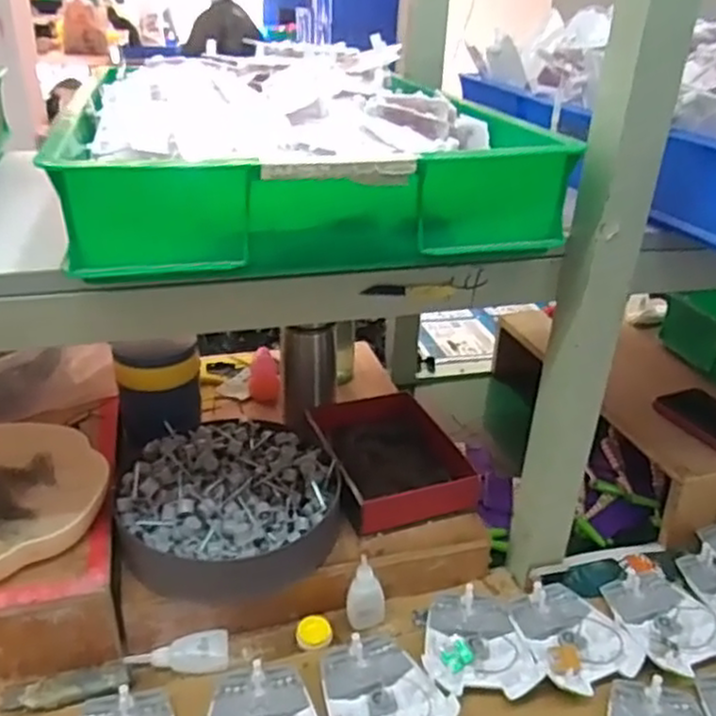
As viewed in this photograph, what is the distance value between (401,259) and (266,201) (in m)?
0.10

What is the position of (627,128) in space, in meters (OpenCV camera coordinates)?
(0.189, -0.161, 0.496)

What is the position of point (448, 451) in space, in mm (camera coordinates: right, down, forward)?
(99, 102, 773)

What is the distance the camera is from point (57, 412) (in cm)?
79.8

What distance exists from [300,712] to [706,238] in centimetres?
48.8

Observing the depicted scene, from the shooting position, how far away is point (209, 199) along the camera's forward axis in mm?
450

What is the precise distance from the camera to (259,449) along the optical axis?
2.420 ft

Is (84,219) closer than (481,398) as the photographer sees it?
Yes

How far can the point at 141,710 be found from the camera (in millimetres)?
562

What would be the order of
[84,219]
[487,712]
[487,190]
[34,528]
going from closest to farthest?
[84,219] < [487,190] < [487,712] < [34,528]

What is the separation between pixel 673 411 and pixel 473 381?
346 mm

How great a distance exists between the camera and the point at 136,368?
769 millimetres

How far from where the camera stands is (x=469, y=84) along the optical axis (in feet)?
2.93

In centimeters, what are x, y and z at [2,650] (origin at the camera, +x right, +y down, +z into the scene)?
(-29.4, 24.2, 58.6)

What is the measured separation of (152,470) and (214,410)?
0.20 m

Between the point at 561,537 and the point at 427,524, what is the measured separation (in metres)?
0.13

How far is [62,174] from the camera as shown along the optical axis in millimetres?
423

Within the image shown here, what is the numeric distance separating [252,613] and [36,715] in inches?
7.38

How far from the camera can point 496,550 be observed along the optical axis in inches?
29.34

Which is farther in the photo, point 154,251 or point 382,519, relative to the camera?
point 382,519

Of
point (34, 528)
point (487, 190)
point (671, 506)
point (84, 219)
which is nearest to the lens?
point (84, 219)

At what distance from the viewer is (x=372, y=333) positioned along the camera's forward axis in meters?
1.09

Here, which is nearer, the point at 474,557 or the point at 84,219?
the point at 84,219
